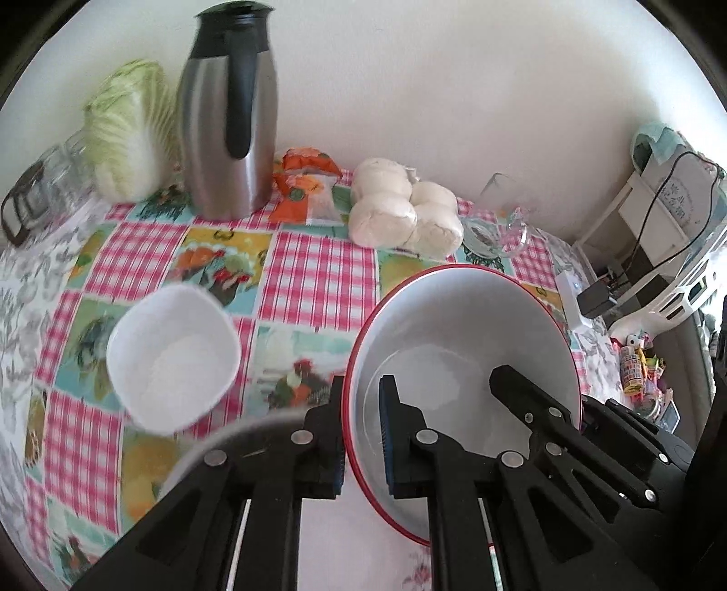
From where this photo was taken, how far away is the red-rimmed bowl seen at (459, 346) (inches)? 5.8 in or so.
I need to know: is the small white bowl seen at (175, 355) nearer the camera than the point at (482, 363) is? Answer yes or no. No.
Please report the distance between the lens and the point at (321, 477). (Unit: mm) Looks like 67 mm.
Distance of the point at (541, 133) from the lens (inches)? The camera is 14.4 in from the point at (541, 133).
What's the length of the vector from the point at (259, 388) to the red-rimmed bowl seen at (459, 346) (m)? The distance is about 0.178 m.
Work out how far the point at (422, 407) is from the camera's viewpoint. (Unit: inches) Estimated at 5.5 in.
